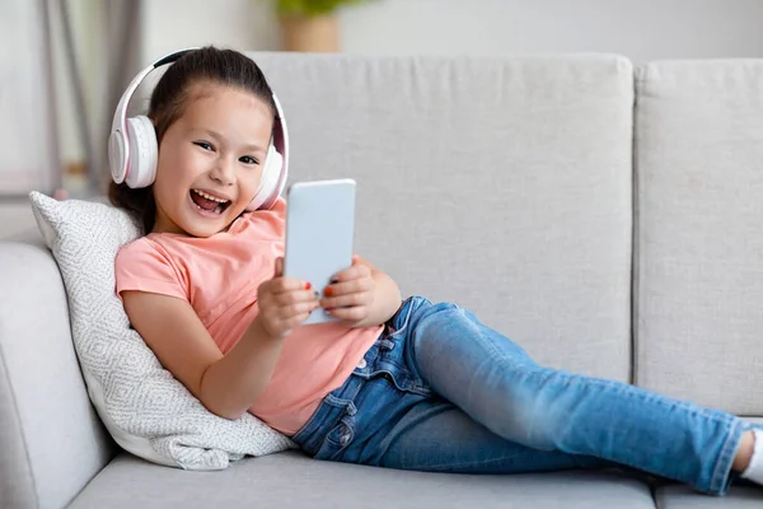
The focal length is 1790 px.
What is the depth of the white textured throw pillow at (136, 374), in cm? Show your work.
Opposite edges: (31, 192), (228, 467)
Physical span: about 35.7 cm
Span in the image = sqrt((228 - 31)^2 + (467 - 192)^2) = 338 px
Depth = focal length * physical span / span in the image = 1790 * 35.7 / 338 = 189.1 cm
